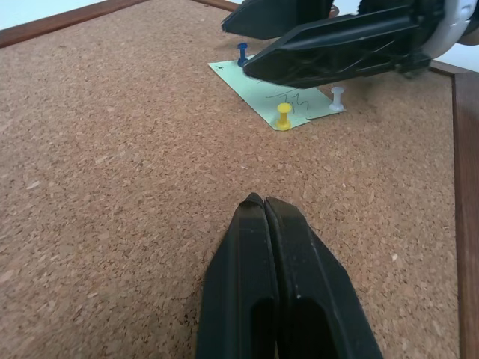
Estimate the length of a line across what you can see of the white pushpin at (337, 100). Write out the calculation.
Physical size ≈ 1.4 cm
Opposite edges: (337, 86), (337, 111)
Apparent size = 111 - 86 = 25 px
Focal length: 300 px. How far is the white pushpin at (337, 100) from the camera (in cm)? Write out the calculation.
Depth = focal length * physical size / apparent size = 300 * 1.4 / 25 = 16.8 cm
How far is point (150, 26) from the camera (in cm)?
22.0
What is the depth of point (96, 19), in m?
0.219
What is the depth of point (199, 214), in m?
0.107
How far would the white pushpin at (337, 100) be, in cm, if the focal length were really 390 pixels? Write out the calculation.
Depth = focal length * physical size / apparent size = 390 * 1.4 / 25 = 21.8 cm
